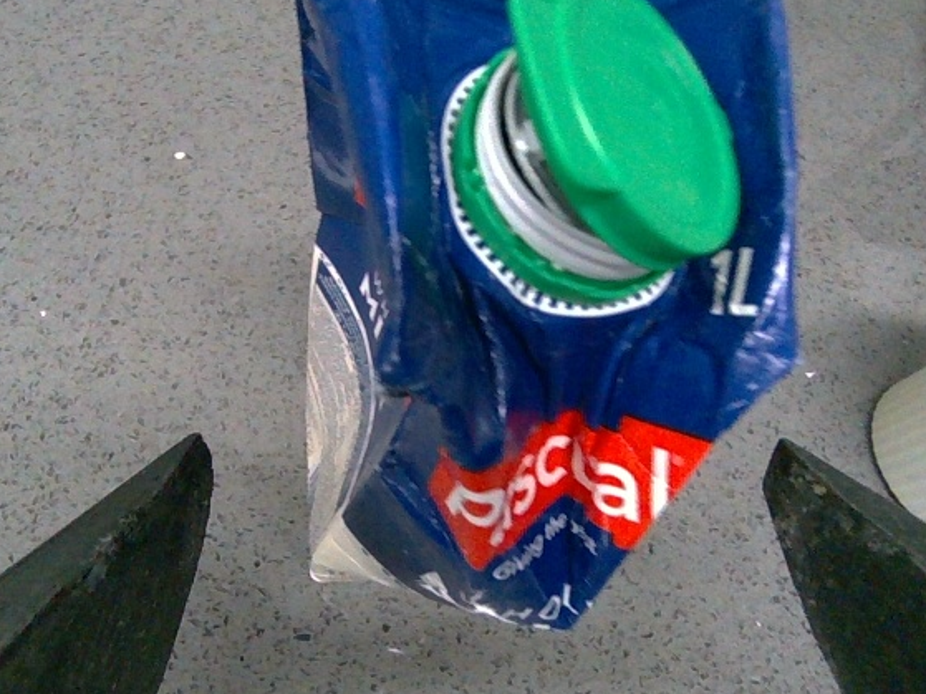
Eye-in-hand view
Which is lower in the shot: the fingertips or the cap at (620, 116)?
the fingertips
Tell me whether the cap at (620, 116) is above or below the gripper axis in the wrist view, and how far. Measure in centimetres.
5.5 up
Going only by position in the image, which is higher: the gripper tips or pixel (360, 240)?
pixel (360, 240)
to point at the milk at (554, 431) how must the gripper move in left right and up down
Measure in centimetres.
0.7 to the right / 1.2 up
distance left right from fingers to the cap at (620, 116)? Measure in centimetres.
0.8 to the right
